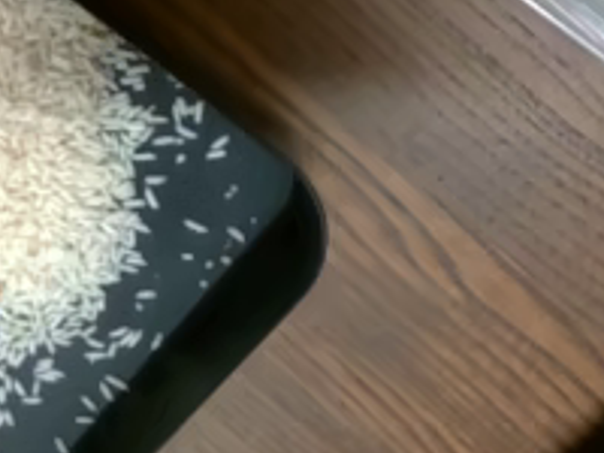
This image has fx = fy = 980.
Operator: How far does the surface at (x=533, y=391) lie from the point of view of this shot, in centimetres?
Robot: The depth is 29.7 centimeters.
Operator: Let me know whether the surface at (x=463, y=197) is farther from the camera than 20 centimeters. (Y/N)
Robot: Y.
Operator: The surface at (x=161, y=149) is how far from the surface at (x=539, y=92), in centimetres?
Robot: 10.2 centimeters or so.
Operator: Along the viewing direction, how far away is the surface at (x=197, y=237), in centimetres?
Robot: About 27.9 centimeters from the camera.
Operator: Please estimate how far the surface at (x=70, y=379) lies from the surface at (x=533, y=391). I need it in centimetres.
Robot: Straight line: 14.0 centimeters.
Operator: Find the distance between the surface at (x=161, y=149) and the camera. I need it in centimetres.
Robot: Close to 26.8 centimeters.
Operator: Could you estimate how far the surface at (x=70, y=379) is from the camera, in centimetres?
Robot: About 30.0 centimeters.
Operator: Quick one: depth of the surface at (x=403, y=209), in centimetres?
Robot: That's 27.7 centimeters.
